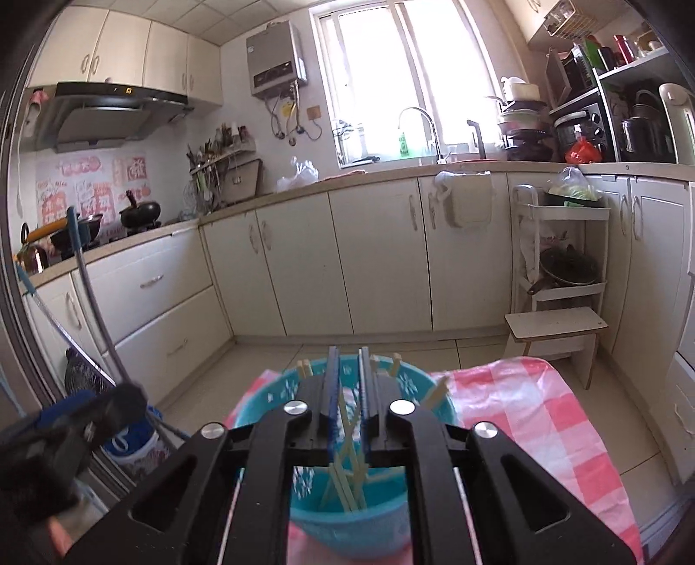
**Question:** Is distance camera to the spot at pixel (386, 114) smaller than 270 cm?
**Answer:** Yes.

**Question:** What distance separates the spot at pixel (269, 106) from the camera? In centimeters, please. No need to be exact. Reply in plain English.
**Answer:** Measured from the camera, the spot at pixel (269, 106) is 142 cm away.

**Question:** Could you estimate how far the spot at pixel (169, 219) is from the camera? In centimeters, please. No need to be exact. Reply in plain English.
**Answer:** The distance from the camera to the spot at pixel (169, 219) is 150 cm.

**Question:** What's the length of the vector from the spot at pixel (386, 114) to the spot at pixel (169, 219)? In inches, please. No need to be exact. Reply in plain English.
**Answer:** A string stretched from the spot at pixel (386, 114) to the spot at pixel (169, 219) would measure 63 in.

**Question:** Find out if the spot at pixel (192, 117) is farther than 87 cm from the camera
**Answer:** Yes.

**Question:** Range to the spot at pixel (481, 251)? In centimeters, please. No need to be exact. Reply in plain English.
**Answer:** The spot at pixel (481, 251) appears at a camera distance of 98 cm.

